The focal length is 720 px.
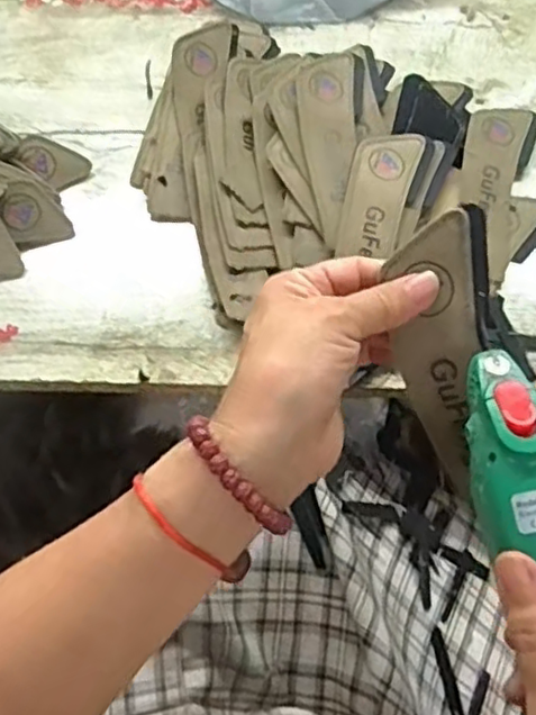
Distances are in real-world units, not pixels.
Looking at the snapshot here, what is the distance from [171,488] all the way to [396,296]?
4.98 inches

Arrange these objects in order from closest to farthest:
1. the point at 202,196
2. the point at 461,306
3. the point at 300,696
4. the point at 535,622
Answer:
the point at 535,622 → the point at 461,306 → the point at 300,696 → the point at 202,196

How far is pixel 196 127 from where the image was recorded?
53.5 centimetres

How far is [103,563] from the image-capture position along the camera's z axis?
0.957ft

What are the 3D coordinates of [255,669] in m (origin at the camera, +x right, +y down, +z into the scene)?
(-0.006, 0.178, 0.434)

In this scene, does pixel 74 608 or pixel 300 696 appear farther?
pixel 300 696

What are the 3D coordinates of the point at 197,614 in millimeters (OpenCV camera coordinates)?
(-38, 140, 415)

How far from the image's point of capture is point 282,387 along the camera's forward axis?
0.288m

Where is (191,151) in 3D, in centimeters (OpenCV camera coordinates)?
(-5.6, -15.3, 52.8)

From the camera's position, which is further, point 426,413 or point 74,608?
point 426,413

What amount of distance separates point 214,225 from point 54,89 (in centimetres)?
21.3

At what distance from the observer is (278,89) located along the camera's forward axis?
52.3 cm

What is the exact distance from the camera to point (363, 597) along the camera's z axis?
1.374 feet

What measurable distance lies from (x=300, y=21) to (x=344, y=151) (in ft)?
0.636

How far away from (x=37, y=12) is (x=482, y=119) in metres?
0.409

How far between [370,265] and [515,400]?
3.66 inches

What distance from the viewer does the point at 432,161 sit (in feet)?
1.652

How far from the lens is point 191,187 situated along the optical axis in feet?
1.699

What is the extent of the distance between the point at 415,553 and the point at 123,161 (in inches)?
14.02

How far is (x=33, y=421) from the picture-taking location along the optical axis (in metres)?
0.945

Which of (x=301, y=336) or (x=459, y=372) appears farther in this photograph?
(x=459, y=372)

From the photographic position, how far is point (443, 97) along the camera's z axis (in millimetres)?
531

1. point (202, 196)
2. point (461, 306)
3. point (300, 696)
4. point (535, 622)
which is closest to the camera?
point (535, 622)
